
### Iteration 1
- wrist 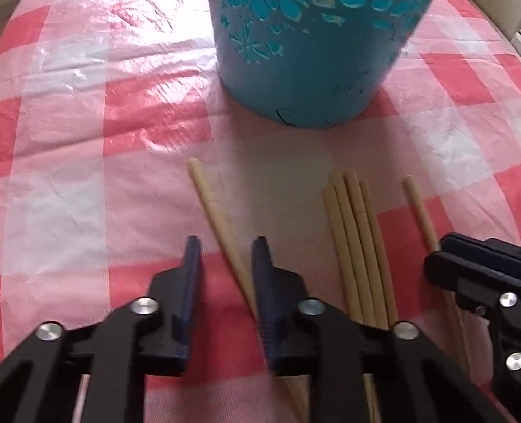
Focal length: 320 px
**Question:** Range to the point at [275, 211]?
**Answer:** 0.143 m.

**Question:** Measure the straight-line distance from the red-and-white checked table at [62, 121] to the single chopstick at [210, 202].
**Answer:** 0.098 m.

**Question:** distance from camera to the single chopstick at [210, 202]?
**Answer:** 0.140 m.


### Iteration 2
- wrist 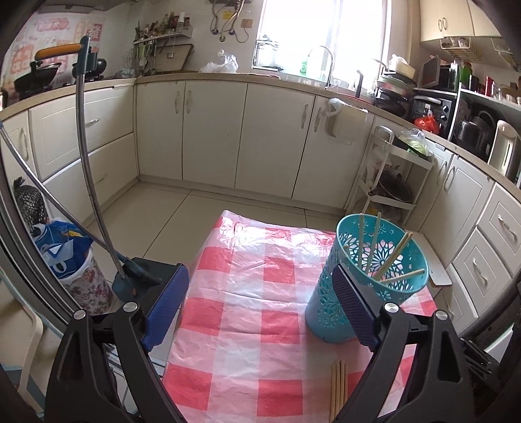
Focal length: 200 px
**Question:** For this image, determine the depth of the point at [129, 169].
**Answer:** 1.159 m.


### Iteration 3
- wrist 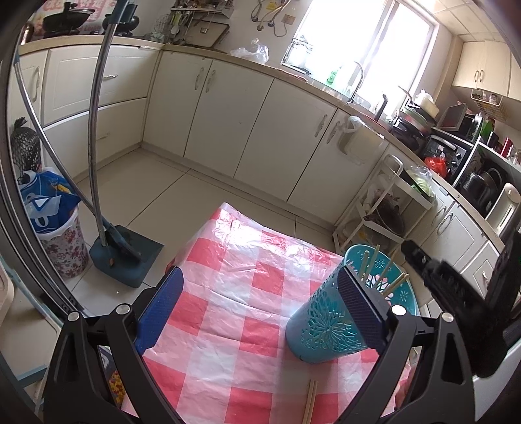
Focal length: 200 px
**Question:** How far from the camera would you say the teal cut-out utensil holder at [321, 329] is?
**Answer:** 0.196 m.


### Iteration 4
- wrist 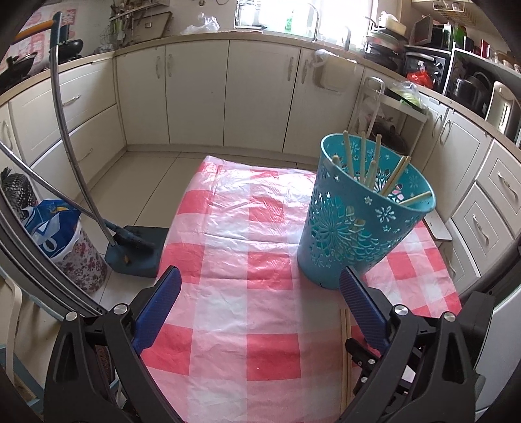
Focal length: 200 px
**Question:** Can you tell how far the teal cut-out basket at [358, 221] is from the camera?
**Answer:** 0.149 m.

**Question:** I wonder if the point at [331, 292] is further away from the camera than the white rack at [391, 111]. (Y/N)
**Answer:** N.

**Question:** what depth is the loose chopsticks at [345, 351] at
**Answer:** 0.173 m.


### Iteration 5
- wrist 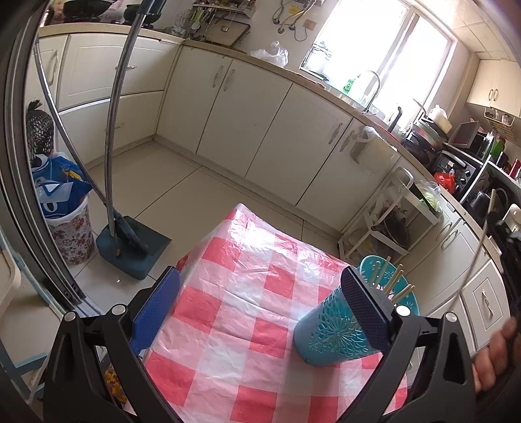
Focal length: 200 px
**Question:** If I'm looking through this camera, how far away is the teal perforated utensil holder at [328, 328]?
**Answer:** 0.204 m.

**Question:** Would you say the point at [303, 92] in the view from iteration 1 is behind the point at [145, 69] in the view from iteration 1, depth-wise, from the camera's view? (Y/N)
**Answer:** N.

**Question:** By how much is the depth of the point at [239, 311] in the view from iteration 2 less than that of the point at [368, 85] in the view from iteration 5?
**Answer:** 0.946 m.

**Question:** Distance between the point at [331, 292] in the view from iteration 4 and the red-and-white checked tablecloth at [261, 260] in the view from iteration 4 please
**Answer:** 0.102 m.

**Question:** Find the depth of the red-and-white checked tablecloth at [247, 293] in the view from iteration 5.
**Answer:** 0.293 m.

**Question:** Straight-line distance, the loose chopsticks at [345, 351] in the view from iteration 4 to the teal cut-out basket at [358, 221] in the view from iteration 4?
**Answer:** 0.156 m.

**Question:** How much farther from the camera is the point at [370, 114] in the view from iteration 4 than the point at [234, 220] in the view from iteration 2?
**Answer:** 0.397 m.

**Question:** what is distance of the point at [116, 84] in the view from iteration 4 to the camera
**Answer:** 0.834 m.

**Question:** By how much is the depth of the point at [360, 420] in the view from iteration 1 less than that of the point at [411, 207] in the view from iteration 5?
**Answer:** 0.957 m.

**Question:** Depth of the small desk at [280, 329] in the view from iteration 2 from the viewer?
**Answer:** 0.252 m.

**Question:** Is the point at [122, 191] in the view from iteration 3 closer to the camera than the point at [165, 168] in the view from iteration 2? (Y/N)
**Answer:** Y.

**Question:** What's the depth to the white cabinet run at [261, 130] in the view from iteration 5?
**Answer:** 1.084 m.

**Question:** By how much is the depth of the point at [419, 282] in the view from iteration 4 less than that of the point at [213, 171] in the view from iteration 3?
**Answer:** 1.029 m.

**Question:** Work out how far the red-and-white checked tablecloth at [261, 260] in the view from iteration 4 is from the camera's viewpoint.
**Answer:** 0.257 m.

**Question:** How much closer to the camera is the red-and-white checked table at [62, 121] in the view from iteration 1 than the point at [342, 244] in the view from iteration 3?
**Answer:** 0.985 m.

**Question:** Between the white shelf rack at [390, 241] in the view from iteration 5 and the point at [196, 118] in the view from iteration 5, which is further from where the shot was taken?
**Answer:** The point at [196, 118] in the view from iteration 5.

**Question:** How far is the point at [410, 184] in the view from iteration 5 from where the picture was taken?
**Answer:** 0.780 m.

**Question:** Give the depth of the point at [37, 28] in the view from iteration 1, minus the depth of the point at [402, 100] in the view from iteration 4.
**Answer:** -0.523 m.

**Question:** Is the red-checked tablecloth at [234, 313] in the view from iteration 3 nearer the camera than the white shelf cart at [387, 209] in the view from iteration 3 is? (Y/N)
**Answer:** Y.

